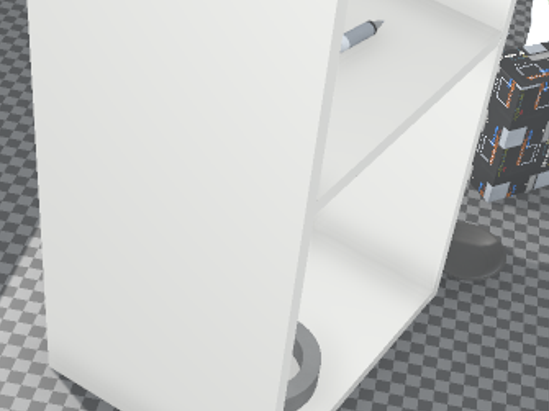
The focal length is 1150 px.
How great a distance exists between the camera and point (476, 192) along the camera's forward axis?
4.150 feet

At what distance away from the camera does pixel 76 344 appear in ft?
3.23

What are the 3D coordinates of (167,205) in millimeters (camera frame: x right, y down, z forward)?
(-73, 0, 812)

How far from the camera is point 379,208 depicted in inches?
43.57

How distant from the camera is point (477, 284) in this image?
1.16 metres

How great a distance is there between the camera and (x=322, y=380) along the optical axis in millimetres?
1026

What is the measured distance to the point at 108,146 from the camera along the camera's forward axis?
0.82 meters

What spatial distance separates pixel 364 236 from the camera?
113.9cm

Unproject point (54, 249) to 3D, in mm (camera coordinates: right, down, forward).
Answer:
(-170, 35, 925)

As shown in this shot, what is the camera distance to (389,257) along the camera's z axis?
1134 mm

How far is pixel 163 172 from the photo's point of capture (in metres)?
0.80

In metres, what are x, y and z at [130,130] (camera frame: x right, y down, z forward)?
(-0.096, -0.050, 0.793)
